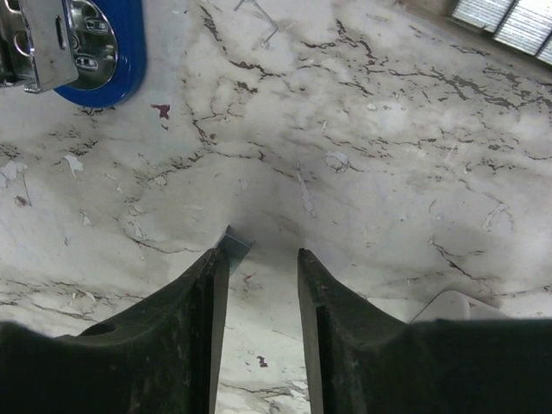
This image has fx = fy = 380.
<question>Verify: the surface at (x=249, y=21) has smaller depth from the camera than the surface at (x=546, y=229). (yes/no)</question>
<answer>yes</answer>
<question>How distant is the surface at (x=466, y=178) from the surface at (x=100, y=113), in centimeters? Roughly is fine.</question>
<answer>around 13 centimeters</answer>
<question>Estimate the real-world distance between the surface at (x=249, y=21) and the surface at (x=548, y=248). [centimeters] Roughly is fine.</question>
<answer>around 13 centimeters</answer>
